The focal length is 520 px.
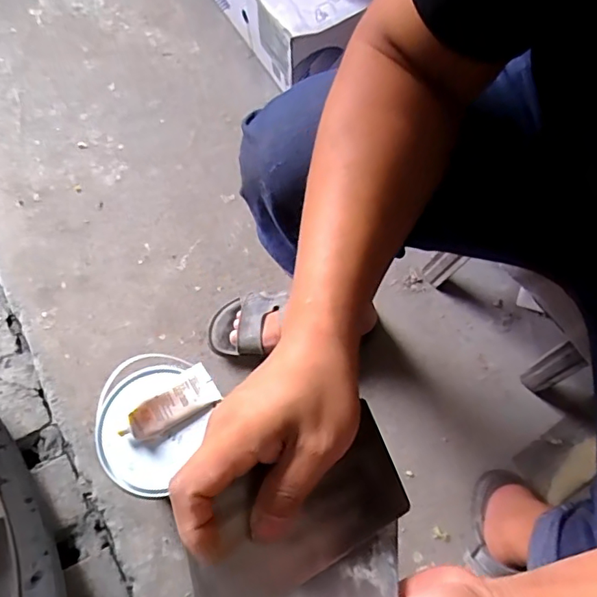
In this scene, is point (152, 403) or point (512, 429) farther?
point (512, 429)

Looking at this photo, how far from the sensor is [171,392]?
0.624 meters

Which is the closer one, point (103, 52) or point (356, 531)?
point (356, 531)

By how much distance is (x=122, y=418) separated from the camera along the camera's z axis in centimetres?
60.9

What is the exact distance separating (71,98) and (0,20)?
0.881ft

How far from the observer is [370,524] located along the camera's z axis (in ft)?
0.994

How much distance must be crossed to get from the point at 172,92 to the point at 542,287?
767 millimetres

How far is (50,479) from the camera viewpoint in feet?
2.644

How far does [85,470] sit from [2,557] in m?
0.173

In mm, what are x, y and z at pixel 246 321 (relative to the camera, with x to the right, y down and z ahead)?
(-80, 35, 794)

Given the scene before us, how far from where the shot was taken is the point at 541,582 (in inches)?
10.64

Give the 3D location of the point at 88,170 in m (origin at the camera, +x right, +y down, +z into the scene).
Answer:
(-0.385, -0.235, 0.951)

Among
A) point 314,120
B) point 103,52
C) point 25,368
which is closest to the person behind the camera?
point 314,120

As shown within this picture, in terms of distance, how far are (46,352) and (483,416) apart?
698 millimetres

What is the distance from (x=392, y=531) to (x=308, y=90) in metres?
0.335

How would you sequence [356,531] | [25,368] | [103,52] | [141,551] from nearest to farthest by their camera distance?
1. [356,531]
2. [141,551]
3. [25,368]
4. [103,52]

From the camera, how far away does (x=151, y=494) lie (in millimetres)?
607

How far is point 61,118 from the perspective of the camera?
3.265 feet

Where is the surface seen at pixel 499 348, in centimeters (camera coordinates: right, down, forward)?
(32.7, 8.2, 84.2)

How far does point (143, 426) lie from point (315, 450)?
1.335 ft

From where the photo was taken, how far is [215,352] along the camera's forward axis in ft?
2.639

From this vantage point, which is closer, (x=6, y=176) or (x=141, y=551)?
(x=141, y=551)

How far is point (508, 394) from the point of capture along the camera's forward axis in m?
0.816
